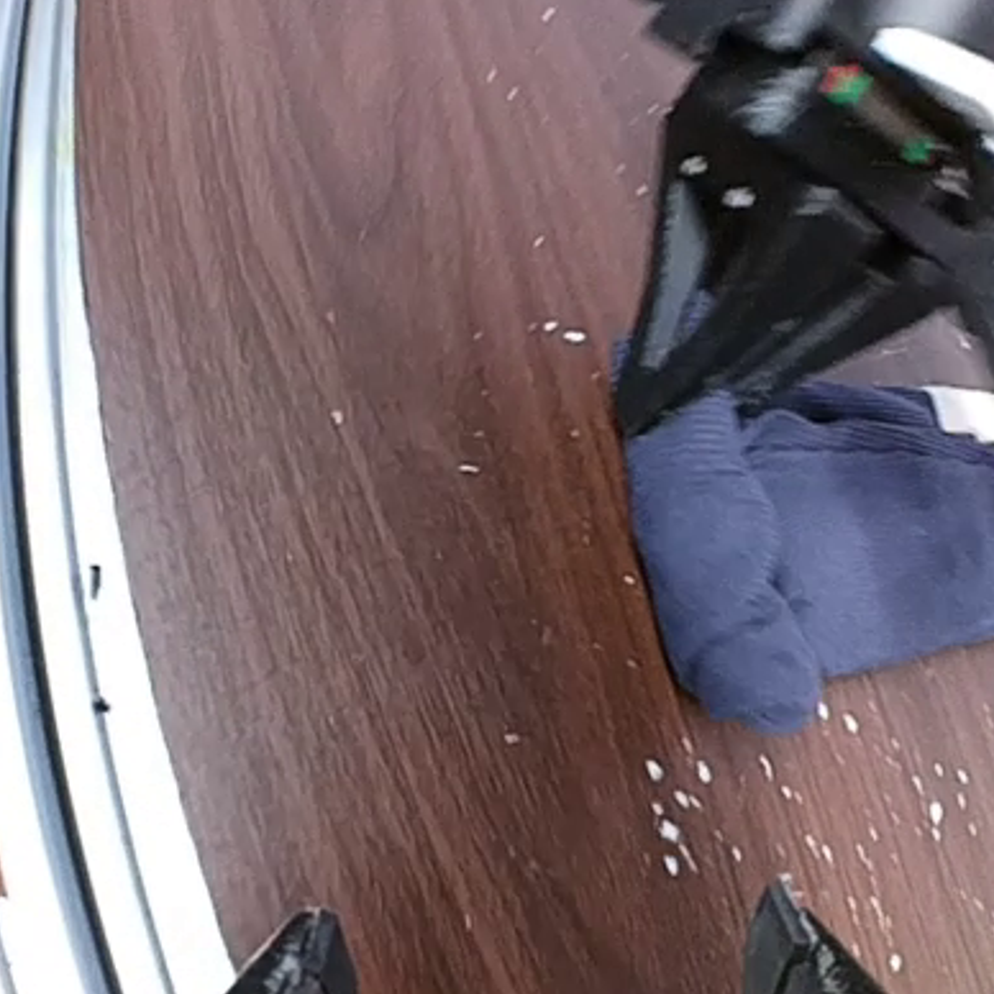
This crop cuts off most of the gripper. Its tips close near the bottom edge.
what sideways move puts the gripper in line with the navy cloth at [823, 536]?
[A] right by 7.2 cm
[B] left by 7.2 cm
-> [A] right by 7.2 cm
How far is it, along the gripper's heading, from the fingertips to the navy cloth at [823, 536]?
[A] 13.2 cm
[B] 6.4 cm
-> [A] 13.2 cm
